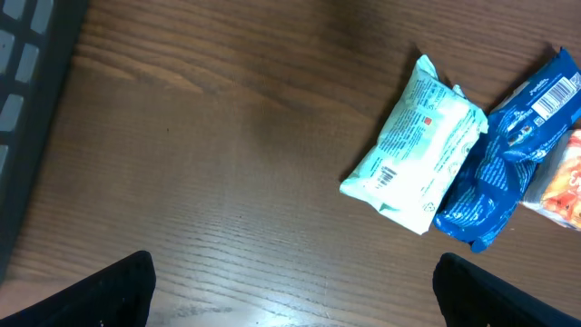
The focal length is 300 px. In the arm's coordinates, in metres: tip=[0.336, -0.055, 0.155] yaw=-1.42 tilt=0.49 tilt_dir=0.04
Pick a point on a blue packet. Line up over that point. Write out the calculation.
Blue packet: at (533, 117)
Spot straight below the gripper: (280, 208)
Offset right in the image: about 0.210 m
Offset up in the image: about 0.080 m
Image right, in the arm's axes = (cos(yaw), sin(yaw)) = (cos(-1.42), sin(-1.42)) = (0.150, -0.989)
Image up, in the arm's axes = (-sin(yaw), cos(yaw)) = (0.989, 0.150)
Move = offset right * image right + offset up * image up = 0.210 * (0.150, -0.989) + 0.080 * (0.989, 0.150) = (0.111, -0.196) m
Goal = tip + move = (0.336, -0.055) + (0.111, -0.196) = (0.447, -0.251) m
Length of the move = sqrt(0.111^2 + (-0.196)^2) = 0.225 m
Lined up to begin with (within 0.02 m)? 0.225 >= 0.02, so no
